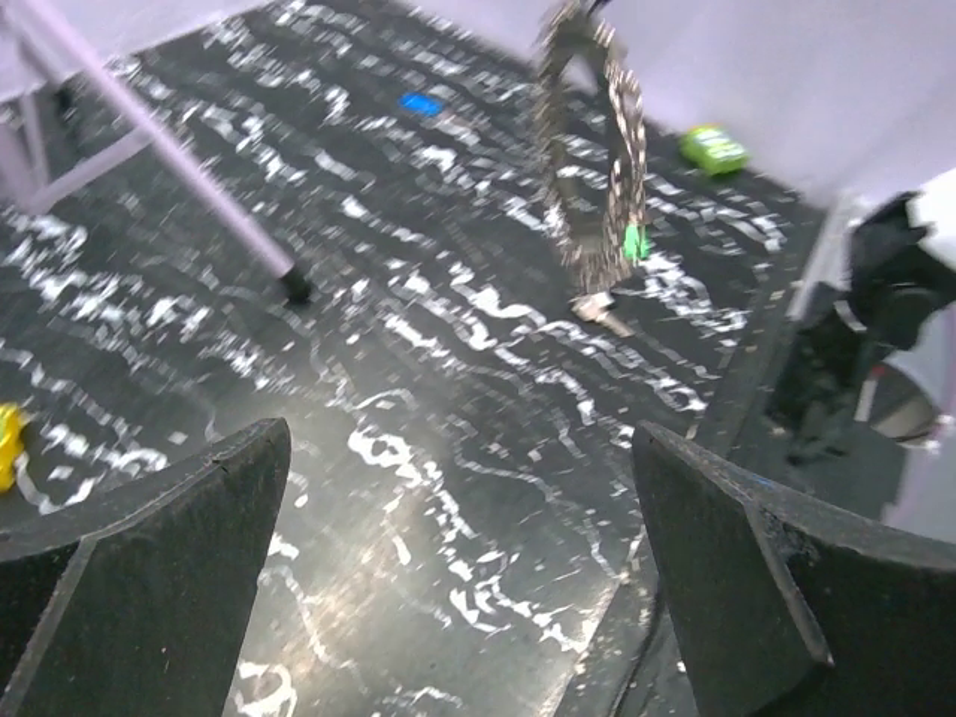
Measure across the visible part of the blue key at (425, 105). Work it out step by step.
True size ≈ 4.9 cm
Opposite edges: (401, 97), (441, 111)
Size in pixels = √((441 − 401)² + (111 − 97)²) = 42 px
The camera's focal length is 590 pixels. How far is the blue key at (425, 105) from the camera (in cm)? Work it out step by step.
Distance from the camera = focal length × true size ÷ size in pixels = 590 × 4.9 ÷ 42 = 68.8 cm
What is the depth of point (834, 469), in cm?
45.9
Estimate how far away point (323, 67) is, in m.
0.69
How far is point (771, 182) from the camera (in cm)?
69.0
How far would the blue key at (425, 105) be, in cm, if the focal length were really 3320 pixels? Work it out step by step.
Distance from the camera = focal length × true size ÷ size in pixels = 3320 × 4.9 ÷ 42 = 387.3 cm
